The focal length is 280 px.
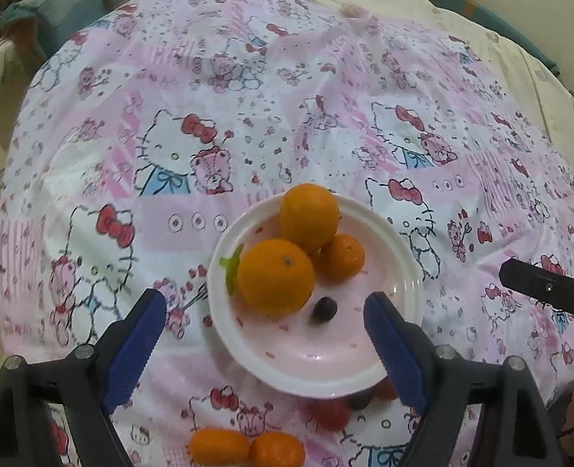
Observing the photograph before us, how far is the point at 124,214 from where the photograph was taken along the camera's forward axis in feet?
0.778

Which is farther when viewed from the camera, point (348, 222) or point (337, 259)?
point (348, 222)

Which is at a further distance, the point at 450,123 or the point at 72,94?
the point at 450,123

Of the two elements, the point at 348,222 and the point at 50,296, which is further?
the point at 348,222

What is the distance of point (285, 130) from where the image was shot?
0.323 metres

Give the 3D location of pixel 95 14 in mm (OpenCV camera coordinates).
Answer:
(-398, -464, 353)

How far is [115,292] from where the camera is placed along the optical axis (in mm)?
207

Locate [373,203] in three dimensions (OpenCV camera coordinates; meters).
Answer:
(0.099, -0.033, 0.309)

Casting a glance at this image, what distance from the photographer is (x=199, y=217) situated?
0.857 feet

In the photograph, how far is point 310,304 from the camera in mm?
254

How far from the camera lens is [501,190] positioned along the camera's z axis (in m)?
0.347

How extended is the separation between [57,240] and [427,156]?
0.473 m

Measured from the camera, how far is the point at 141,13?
346 millimetres

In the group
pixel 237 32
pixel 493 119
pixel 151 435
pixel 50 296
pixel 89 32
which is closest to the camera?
pixel 151 435

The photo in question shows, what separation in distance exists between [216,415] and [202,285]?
0.377ft

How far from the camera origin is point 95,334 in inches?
7.11

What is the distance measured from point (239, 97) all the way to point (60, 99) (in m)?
0.261

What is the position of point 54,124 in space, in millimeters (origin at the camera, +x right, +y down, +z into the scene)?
(-306, -141, 255)

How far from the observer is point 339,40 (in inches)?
17.11

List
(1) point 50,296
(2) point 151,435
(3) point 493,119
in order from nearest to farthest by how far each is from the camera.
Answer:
1. (2) point 151,435
2. (1) point 50,296
3. (3) point 493,119

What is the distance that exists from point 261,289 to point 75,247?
0.182 meters

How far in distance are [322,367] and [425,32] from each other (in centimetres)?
93.6

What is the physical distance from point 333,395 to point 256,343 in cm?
7.7
